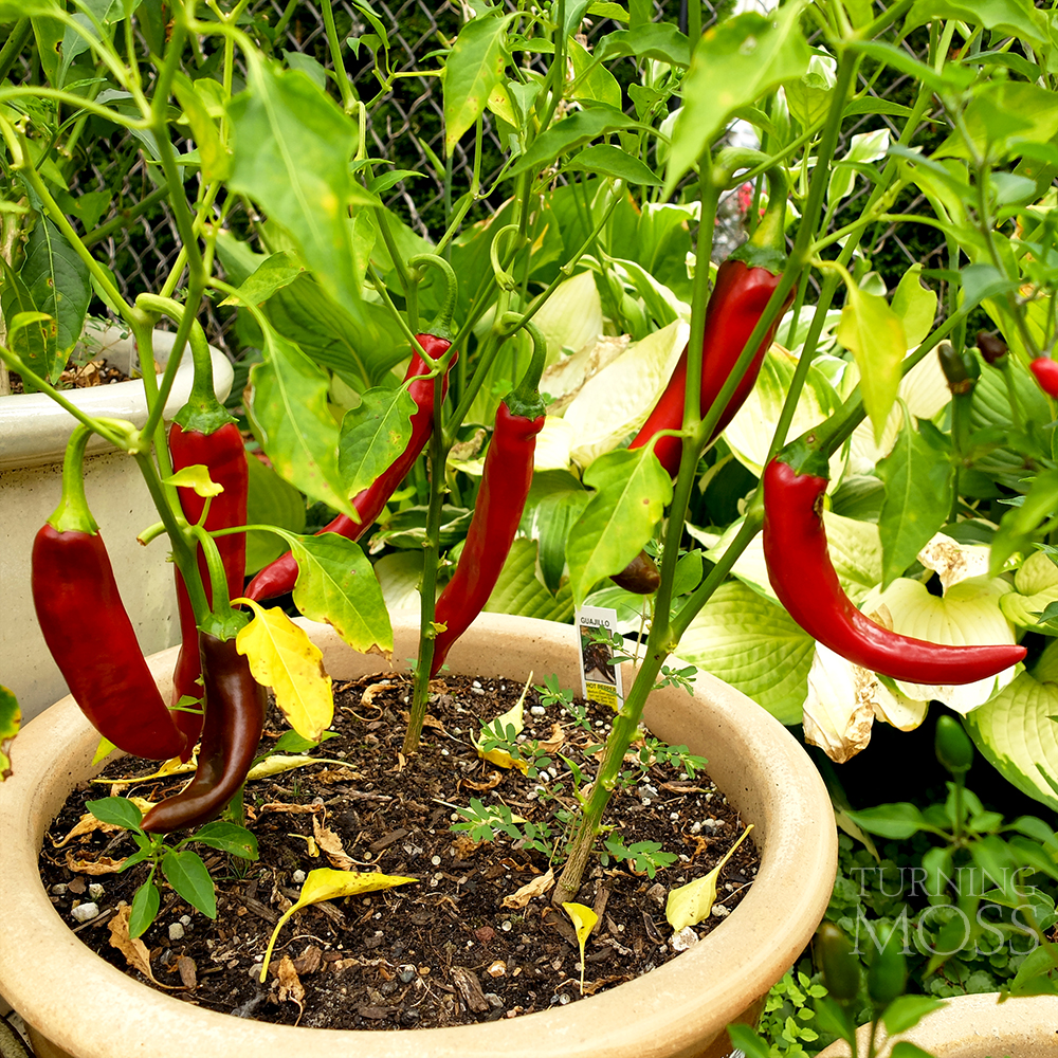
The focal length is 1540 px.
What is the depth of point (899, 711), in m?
1.059
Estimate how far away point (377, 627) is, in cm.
67.7
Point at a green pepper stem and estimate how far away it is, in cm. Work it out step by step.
Location: (74, 488)
Endpoints: (72, 531), (78, 424)
Span in the image = √((78 − 72)² + (531 − 424)²) = 107 px
True span ≈ 4.6 cm
Depth = focal length × true span ÷ span in the image = 1540 × 4.6 ÷ 107 = 66.2 cm
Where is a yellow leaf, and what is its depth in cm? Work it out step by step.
Location: (332, 890)
Endpoints: (265, 953), (417, 879)
Span in the image = √((417 − 265)² + (953 − 879)²) = 169 px
True span ≈ 8.3 cm
Depth = focal length × true span ÷ span in the image = 1540 × 8.3 ÷ 169 = 75.6 cm
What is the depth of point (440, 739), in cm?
91.8
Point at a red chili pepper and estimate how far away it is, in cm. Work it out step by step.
Location: (226, 512)
Endpoints: (188, 756), (201, 331)
Span in the image = √((201 − 188)² + (756 − 331)²) = 425 px
True span ≈ 19.7 cm
Depth = focal length × true span ÷ span in the image = 1540 × 19.7 ÷ 425 = 71.4 cm
